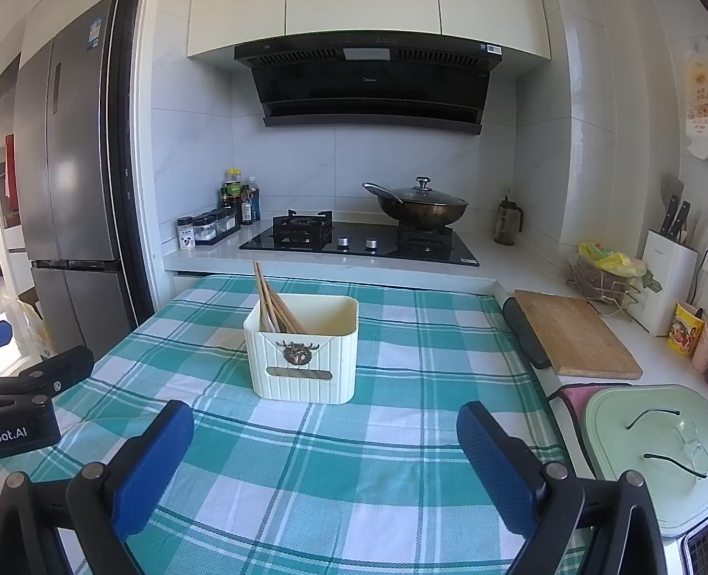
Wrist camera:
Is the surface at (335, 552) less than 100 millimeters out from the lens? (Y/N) N
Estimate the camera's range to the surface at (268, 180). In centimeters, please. ~138.0 centimeters
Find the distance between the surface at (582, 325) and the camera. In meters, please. ~0.561 meters
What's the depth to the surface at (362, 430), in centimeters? ~42.6 centimeters
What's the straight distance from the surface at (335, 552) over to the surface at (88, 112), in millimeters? ~1331 millimeters
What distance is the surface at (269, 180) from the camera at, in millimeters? ~1380 millimeters
